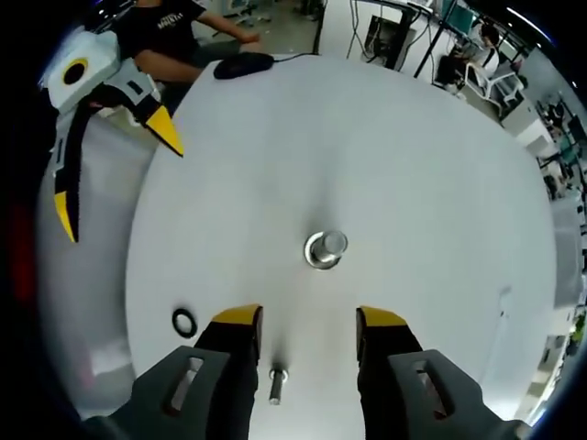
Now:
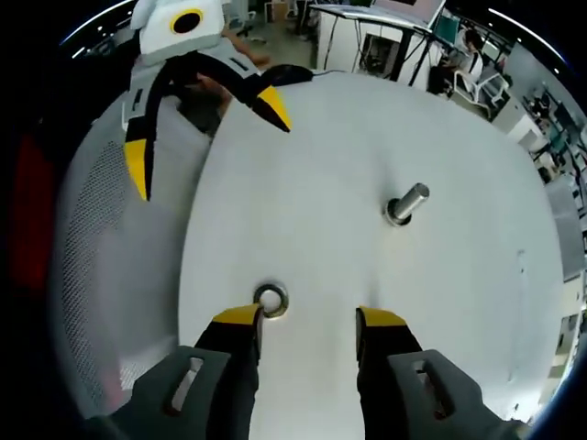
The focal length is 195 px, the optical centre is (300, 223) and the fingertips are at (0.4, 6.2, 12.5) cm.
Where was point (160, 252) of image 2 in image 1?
[108, 263]
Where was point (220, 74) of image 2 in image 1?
[123, 100]
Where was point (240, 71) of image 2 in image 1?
[134, 96]
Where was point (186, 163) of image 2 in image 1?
[129, 177]
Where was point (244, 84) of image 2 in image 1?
[137, 110]
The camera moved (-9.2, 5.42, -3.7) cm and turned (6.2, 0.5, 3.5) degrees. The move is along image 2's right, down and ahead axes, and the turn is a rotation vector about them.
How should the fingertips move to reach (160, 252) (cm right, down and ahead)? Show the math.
In image 1: (108, 263)
Lens distortion: too large to triangulate
Depth ≈ 19.3 cm
Right of the camera ≈ -17.3 cm
Down from the camera ≈ 3.5 cm
From the fingertips = (right, down, depth) - fingertips = (-17.3, 3.5, 19.3) - (0.4, 6.2, 12.5) = (-17.7, -2.7, 6.8) cm
Is that point where the fingertips would close? no
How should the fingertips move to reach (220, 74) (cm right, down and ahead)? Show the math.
In image 1: (123, 100)
Lens distortion: too large to triangulate
Depth ≈ 13.7 cm
Right of the camera ≈ -7.8 cm
Down from the camera ≈ -14.6 cm
From the fingertips = (right, down, depth) - fingertips = (-7.8, -14.6, 13.7) - (0.4, 6.2, 12.5) = (-8.2, -20.8, 1.2) cm
Is that point where the fingertips would close? no
